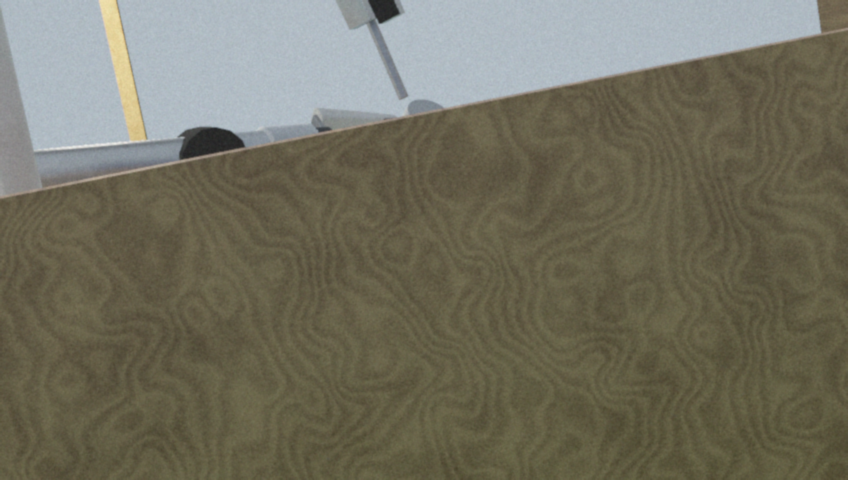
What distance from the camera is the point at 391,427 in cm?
87.9

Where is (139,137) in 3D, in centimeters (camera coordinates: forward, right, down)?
(311.3, -64.5, -23.2)

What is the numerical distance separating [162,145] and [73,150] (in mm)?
99

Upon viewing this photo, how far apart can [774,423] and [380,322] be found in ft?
0.91

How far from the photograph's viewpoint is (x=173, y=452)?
85.9 centimetres

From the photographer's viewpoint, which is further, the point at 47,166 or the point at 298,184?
the point at 47,166

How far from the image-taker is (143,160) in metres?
1.55

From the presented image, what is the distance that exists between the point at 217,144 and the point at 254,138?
61 mm

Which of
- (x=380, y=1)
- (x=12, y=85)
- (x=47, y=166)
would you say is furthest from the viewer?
(x=47, y=166)

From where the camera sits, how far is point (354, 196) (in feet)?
2.81

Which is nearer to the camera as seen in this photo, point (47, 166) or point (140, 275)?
point (140, 275)

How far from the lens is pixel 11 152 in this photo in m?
1.20

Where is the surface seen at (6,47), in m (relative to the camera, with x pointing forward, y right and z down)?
(1.196, -0.364, -0.168)

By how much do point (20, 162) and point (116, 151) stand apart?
0.35 m

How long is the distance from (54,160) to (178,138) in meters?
0.14

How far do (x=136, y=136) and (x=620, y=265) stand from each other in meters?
2.37

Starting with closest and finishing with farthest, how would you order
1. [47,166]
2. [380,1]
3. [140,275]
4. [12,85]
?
[140,275] < [380,1] < [12,85] < [47,166]

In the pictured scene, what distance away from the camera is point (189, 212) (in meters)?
0.84

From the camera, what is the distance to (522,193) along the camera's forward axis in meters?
0.87

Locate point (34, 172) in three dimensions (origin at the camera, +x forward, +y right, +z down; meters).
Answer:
(1.213, -0.344, -0.060)

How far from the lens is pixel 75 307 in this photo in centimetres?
83.8

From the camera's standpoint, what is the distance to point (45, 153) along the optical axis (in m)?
1.54
